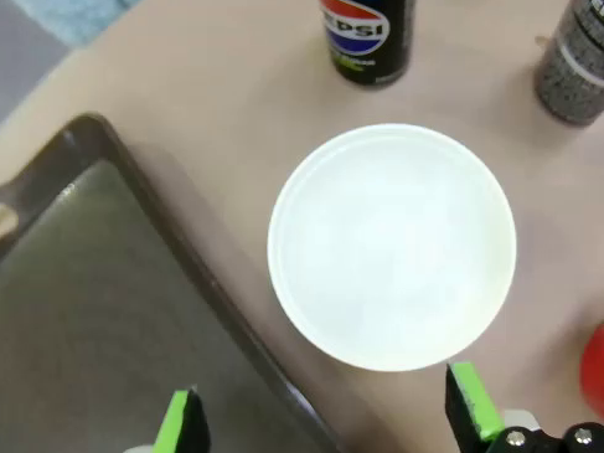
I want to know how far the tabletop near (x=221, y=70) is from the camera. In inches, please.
about 11.1 inches
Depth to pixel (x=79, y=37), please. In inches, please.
about 15.3 inches
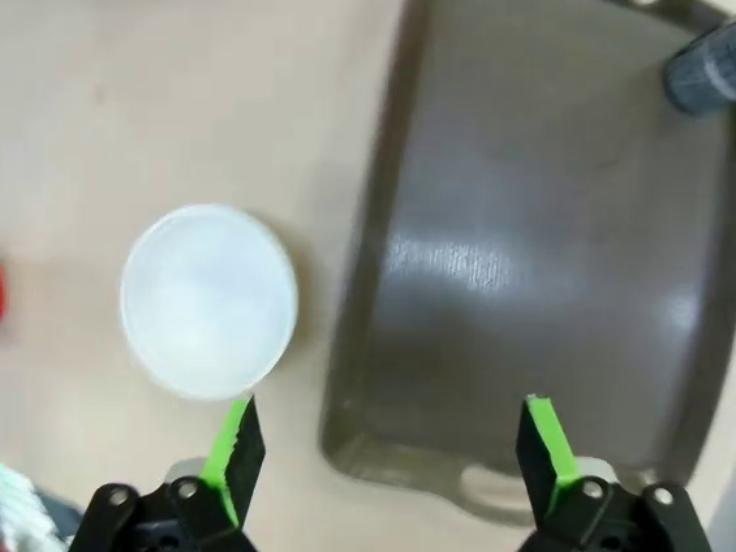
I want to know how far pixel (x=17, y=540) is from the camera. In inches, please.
about 20.5 inches
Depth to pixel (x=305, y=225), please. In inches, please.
about 12.0 inches
